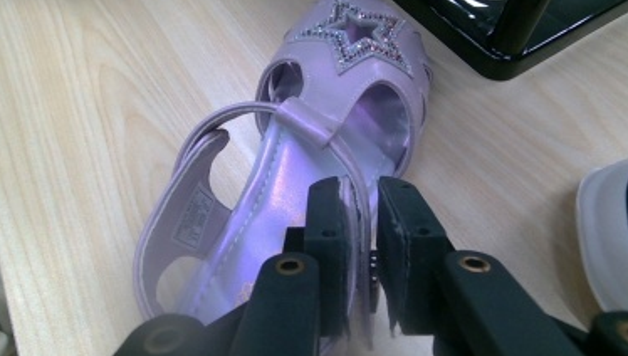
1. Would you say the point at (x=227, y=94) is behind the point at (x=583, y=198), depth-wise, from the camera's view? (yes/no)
yes
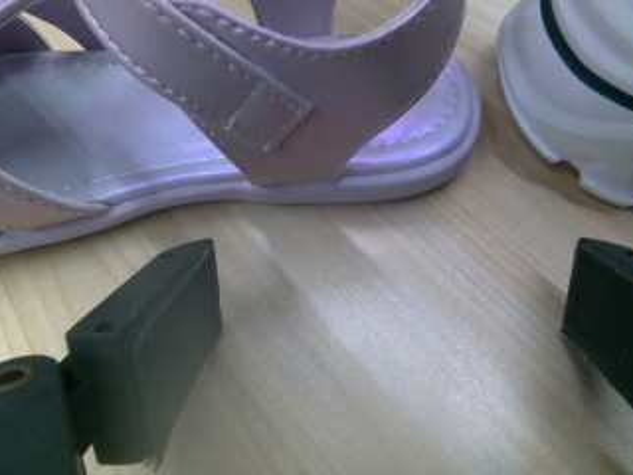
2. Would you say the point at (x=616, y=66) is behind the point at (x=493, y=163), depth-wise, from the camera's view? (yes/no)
no
